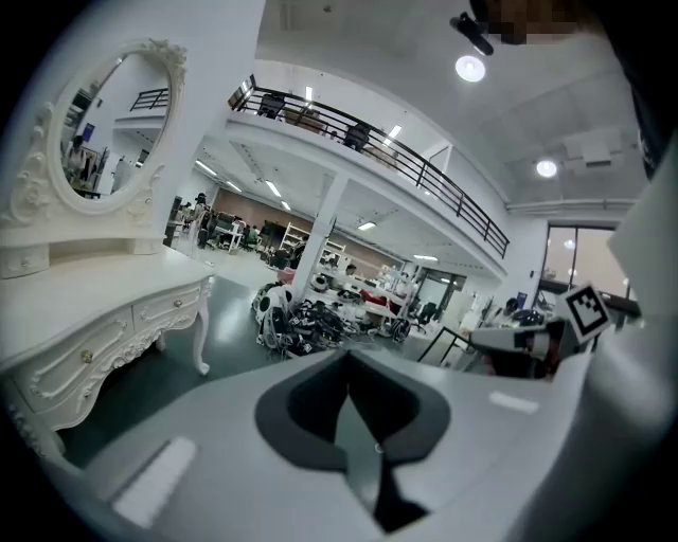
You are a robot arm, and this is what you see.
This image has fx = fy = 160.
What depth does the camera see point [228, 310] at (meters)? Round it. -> From the viewpoint of this photo, point [228, 310] is 1.63 m away.
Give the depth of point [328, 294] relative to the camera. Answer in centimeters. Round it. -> Measured from the camera, point [328, 294] is 291 cm away.
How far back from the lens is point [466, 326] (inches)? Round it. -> The range from the camera to point [466, 326] is 155 in.
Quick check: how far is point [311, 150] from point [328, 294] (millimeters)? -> Going straight from point [311, 150] to point [328, 294] covers 2522 mm.
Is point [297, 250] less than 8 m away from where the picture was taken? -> Yes
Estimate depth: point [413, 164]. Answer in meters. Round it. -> The depth of point [413, 164] is 2.88 m.
